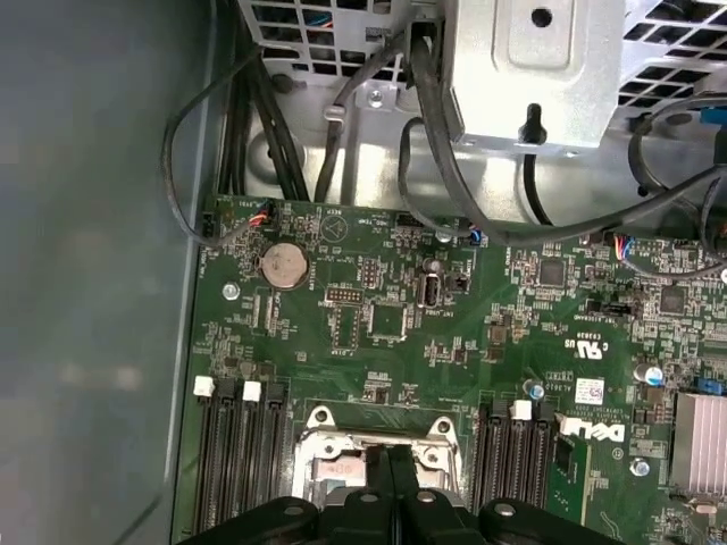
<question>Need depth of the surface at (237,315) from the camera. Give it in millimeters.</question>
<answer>Roughly 205 millimeters.</answer>
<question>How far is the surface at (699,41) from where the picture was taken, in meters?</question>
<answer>Somewhere near 0.160 meters.</answer>
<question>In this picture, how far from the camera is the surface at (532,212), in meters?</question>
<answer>It's about 0.221 meters away.</answer>
